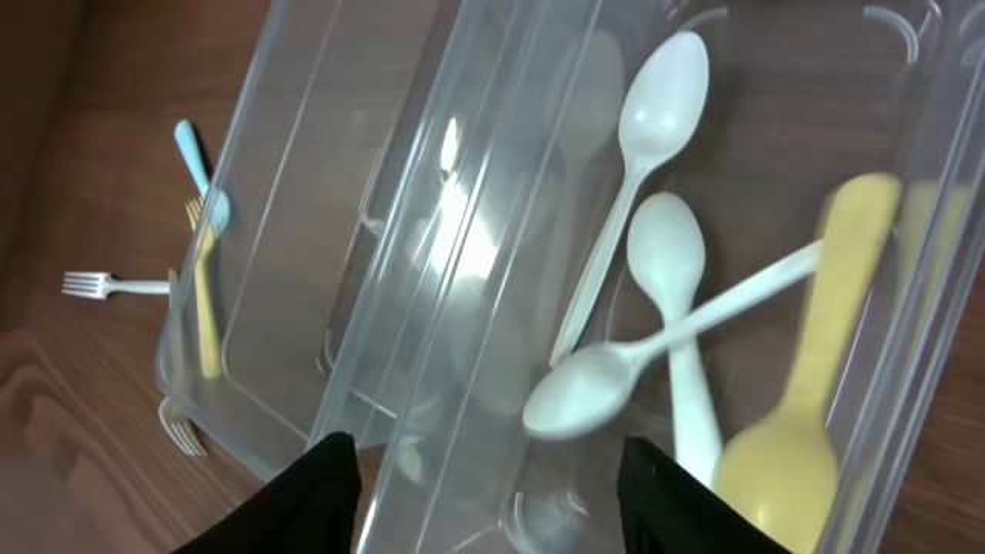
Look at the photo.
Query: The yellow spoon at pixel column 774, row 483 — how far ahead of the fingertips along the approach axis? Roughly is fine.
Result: 2 inches.
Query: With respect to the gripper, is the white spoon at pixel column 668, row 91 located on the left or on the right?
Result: My answer: right.
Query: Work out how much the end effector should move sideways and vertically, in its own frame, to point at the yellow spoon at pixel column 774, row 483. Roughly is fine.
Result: Move the gripper 4 inches right and 3 inches down.
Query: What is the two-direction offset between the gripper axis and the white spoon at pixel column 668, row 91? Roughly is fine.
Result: In gripper coordinates, pointing the fingers straight at the white spoon at pixel column 668, row 91 calls for a shift of 3 inches right and 2 inches up.
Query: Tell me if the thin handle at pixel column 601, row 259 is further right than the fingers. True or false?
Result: true
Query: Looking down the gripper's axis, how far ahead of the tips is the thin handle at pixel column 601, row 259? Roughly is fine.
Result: Around 6 inches to go.
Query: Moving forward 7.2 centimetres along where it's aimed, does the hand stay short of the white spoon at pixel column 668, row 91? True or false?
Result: true
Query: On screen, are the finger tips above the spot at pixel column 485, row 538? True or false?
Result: True.
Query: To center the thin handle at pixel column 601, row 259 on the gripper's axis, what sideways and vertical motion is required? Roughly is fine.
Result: The sideways and vertical offset from the gripper's axis to the thin handle at pixel column 601, row 259 is 2 inches right and 1 inch down.
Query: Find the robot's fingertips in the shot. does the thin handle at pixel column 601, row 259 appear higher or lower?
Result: The thin handle at pixel column 601, row 259 is higher in the shot.
